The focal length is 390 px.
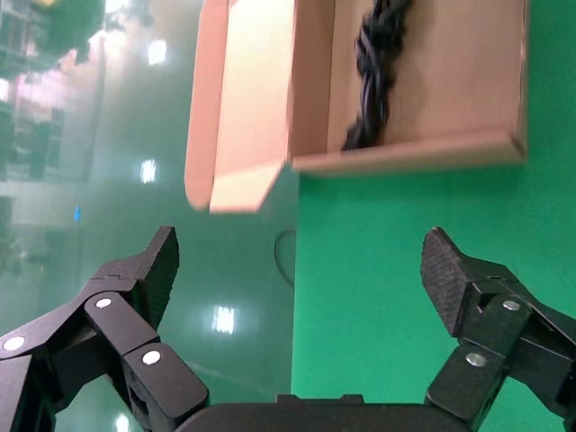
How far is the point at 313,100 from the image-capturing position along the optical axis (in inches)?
13.61

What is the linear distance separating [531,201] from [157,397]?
0.845 ft

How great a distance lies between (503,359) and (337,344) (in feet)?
0.859

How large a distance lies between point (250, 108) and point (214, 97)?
0.181 ft

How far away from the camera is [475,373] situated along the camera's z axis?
0.081 meters

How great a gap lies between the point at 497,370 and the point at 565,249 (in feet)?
0.660

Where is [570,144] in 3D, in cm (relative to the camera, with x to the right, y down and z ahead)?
(17.2, -4.4, 24.2)

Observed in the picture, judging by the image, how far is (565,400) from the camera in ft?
0.330

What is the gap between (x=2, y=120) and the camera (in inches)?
113.75

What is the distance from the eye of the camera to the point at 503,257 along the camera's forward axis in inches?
10.26

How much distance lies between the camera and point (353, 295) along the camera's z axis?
328 millimetres

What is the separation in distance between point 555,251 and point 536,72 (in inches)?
4.50

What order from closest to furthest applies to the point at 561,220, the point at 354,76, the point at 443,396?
1. the point at 443,396
2. the point at 561,220
3. the point at 354,76

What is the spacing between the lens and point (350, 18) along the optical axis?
0.349 metres

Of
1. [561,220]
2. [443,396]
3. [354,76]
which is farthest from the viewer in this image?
[354,76]

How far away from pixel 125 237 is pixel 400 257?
5.462 ft

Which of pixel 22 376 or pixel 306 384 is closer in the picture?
pixel 22 376

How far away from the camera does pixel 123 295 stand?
11.2 cm

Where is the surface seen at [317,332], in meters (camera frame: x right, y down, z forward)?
(0.026, 0.104, 0.349)

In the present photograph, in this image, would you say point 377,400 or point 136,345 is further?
point 377,400

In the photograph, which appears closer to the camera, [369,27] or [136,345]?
[136,345]

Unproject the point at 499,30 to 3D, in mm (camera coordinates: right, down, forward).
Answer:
(142, -126, 268)

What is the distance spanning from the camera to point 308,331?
0.354 metres
